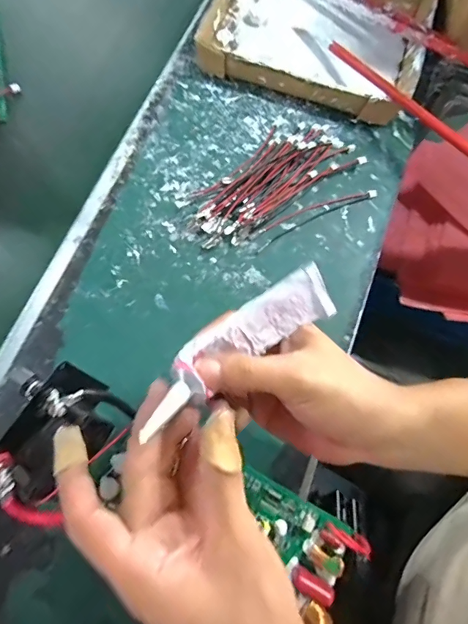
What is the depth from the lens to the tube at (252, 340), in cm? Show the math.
Edge pixels: (138, 437), (333, 303)
Physical size parallel to the image plane ~ 13.7 cm
Size in pixels = sqrt((333 - 138)**2 + (437 - 303)**2) = 237 px
Focal length ~ 430 px
Depth = focal length * physical size / size in pixels = 430 * 13.7 / 237 = 24.9 cm
